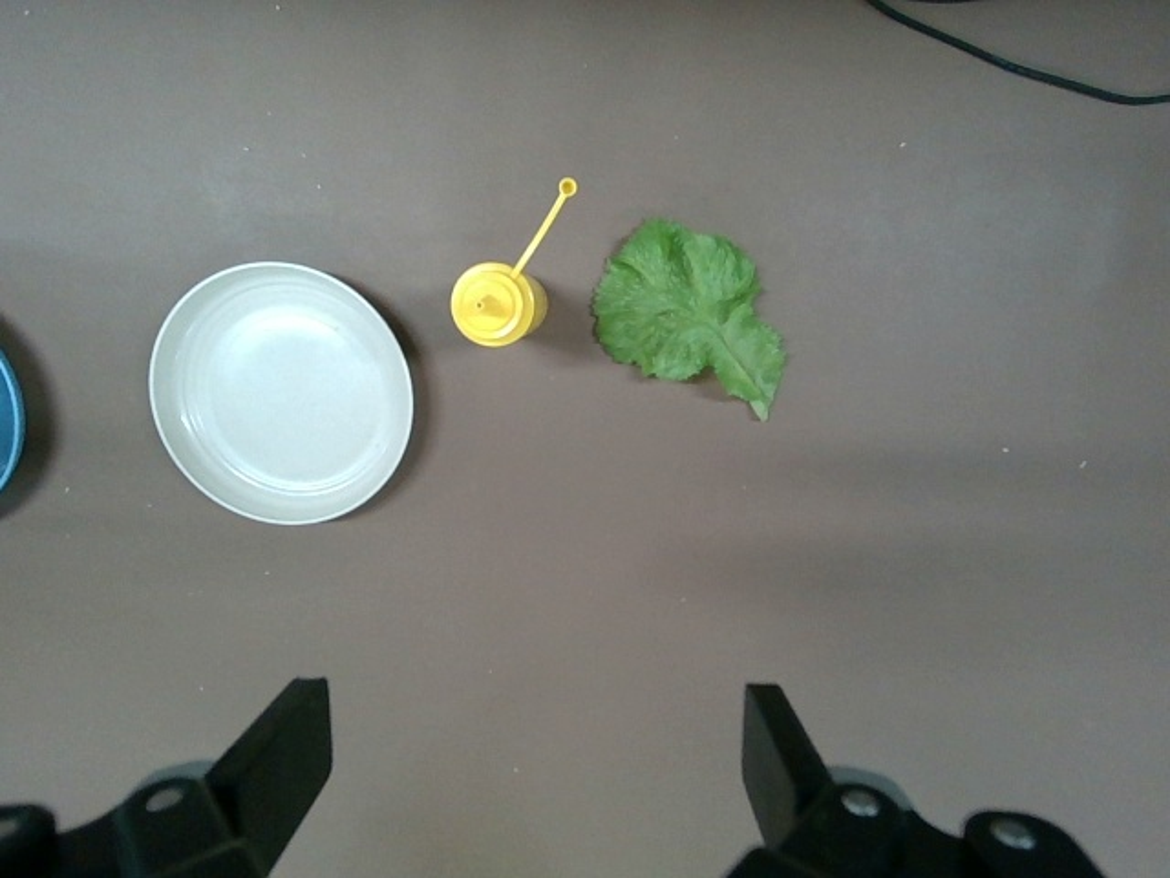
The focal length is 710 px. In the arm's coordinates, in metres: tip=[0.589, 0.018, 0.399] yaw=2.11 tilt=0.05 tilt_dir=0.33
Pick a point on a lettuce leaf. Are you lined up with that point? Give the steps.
Lettuce leaf: at (677, 293)
Going straight down, the gripper lands at: (575, 436)
Offset right in the image ≈ 0.077 m
Offset up in the image ≈ 0.109 m
Image right, in the arm's axes = (cos(yaw), sin(yaw)) = (cos(2.11), sin(2.11)) = (-0.513, 0.858)
Image up, in the arm's axes = (-sin(yaw), cos(yaw)) = (-0.858, -0.513)
Move = offset right × image right + offset up × image up = 0.077 × (-0.513, 0.858) + 0.109 × (-0.858, -0.513) = (-0.133, 0.010) m
New position = tip + move = (0.589, 0.018) + (-0.133, 0.010) = (0.456, 0.028) m
Distance to move = √((-0.133)² + 0.010²) = 0.133 m
Lined up (within 0.02 m)? 0.133 ≥ 0.02, so no
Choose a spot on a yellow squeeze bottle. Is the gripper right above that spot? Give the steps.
Yellow squeeze bottle: at (498, 302)
Going straight down, the gripper lands at: (575, 436)
Offset right in the image ≈ -0.039 m
Offset up in the image ≈ 0.099 m
Image right, in the arm's axes = (cos(yaw), sin(yaw)) = (cos(2.11), sin(2.11)) = (-0.513, 0.858)
Image up, in the arm's axes = (-sin(yaw), cos(yaw)) = (-0.858, -0.513)
Move = offset right × image right + offset up × image up = -0.039 × (-0.513, 0.858) + 0.099 × (-0.858, -0.513) = (-0.065, -0.084) m
New position = tip + move = (0.589, 0.018) + (-0.065, -0.084) = (0.524, -0.066) m
Distance to move = √((-0.065)² + (-0.084)²) = 0.106 m
Lined up (within 0.02 m)? 0.106 ≥ 0.02, so no
